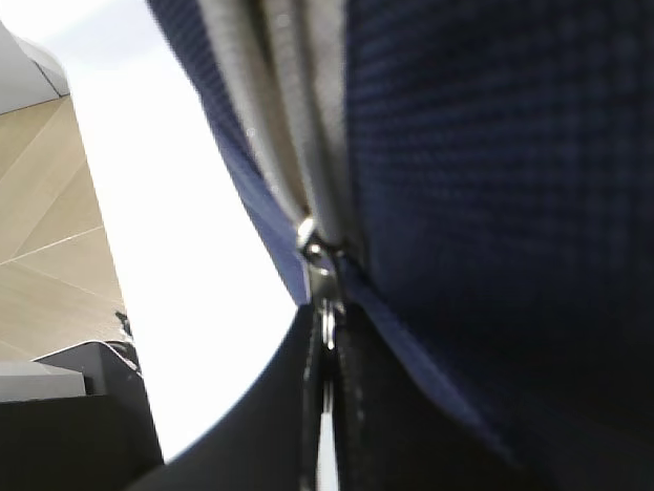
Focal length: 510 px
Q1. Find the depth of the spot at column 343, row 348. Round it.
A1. 9 cm.

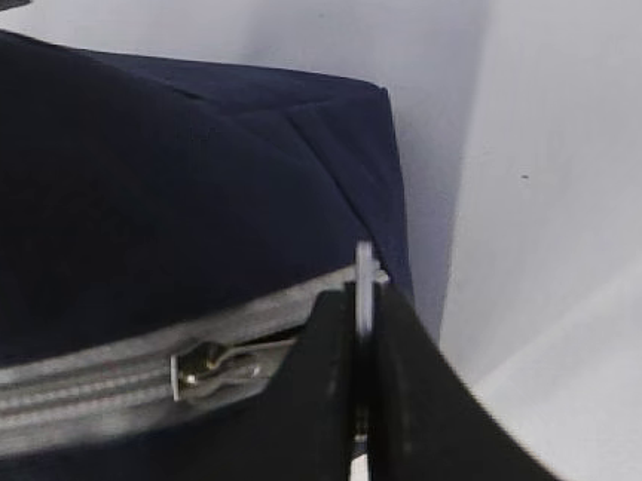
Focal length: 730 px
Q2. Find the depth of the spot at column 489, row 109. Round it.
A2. 28 cm.

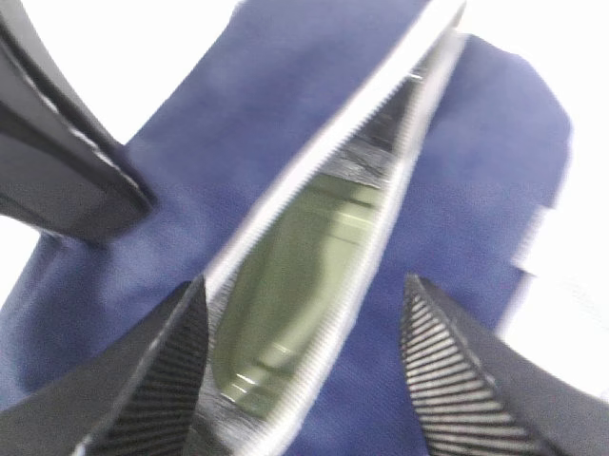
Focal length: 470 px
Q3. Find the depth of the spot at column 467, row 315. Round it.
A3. 10 cm.

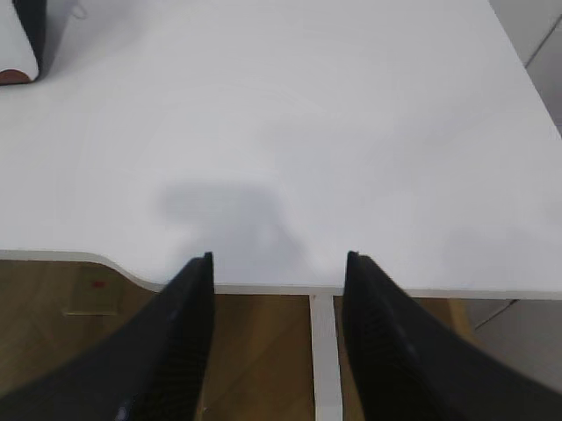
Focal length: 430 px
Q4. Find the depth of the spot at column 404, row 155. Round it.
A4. 41 cm.

